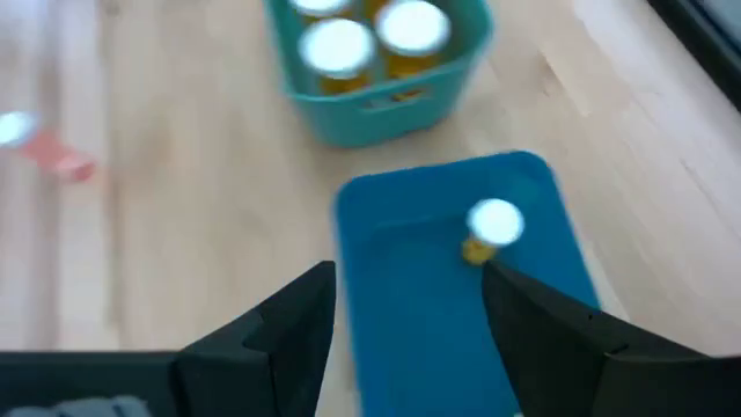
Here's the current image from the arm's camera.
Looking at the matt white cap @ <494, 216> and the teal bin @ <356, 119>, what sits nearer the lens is the matt white cap.
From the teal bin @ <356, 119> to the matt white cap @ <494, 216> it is 11.2 cm.
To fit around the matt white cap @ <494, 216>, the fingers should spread 2.9 cm.
